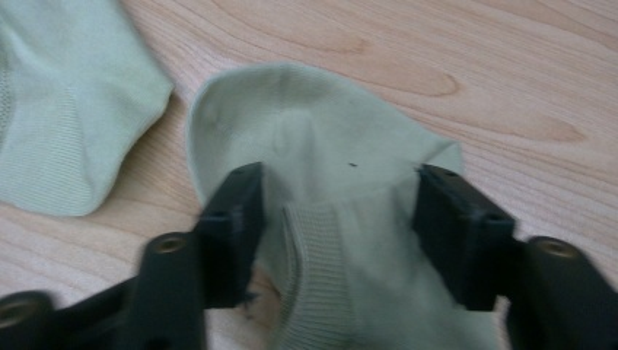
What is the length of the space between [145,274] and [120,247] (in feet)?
0.200

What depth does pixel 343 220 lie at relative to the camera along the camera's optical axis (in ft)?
0.305

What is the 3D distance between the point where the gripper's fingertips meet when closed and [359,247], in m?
0.027

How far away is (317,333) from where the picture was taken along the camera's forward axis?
0.273 ft

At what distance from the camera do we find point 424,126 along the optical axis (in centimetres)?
12.3

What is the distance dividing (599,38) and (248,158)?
0.168m

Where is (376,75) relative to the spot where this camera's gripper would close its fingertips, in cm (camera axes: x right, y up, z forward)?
(2.0, 4.8, 1.9)

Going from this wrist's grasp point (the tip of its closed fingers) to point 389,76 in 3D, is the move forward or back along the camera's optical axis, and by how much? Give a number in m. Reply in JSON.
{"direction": "forward", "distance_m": 0.019}

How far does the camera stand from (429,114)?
0.127 meters

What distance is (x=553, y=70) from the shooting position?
137 millimetres

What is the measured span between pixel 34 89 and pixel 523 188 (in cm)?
19.0

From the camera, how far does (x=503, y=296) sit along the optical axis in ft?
0.225

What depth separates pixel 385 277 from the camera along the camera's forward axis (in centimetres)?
8.8

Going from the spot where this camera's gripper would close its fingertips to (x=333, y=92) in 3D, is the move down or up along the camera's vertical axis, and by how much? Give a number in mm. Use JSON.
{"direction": "up", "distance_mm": 33}

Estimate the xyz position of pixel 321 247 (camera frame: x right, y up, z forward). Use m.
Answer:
(0.004, -0.021, 0.090)

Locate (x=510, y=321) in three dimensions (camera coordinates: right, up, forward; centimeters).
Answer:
(4.1, -3.0, 6.4)

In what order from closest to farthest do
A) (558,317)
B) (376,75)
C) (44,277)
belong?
(558,317) → (44,277) → (376,75)

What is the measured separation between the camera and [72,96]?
11.8cm

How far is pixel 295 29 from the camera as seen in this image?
13.7 centimetres

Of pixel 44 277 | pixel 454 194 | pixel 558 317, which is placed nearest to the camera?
pixel 558 317

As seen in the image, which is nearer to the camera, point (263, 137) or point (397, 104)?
point (263, 137)

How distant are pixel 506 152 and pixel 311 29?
0.095 metres

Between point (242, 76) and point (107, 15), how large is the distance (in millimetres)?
76

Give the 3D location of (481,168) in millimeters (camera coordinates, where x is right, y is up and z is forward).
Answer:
(66, 2, 120)

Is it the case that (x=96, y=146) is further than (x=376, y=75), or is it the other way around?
(x=376, y=75)

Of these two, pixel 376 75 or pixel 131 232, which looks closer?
pixel 131 232

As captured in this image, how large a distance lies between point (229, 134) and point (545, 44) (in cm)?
14.6
